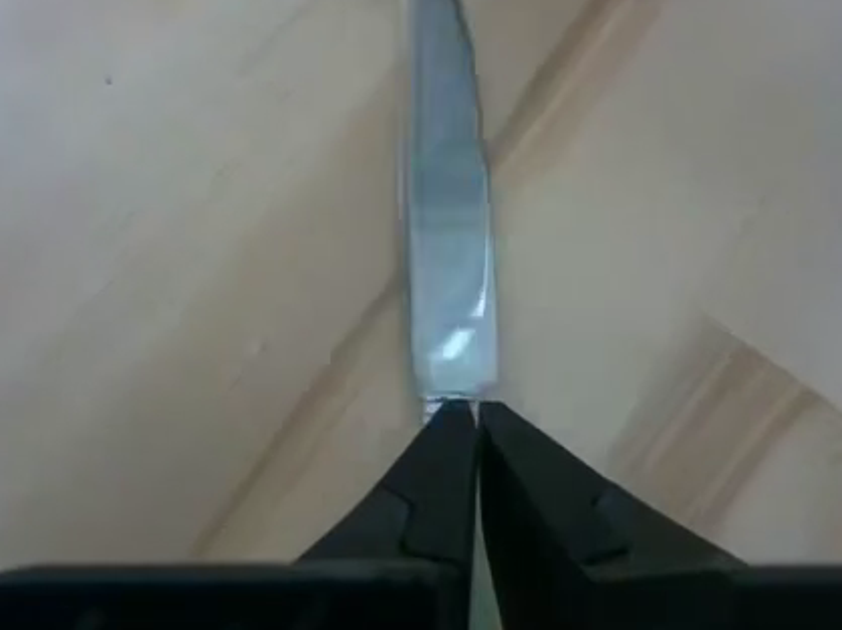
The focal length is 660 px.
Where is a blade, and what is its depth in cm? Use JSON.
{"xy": [444, 164], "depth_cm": 14.6}
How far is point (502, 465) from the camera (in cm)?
8.4
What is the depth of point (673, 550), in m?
0.060
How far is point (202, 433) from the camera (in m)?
0.125
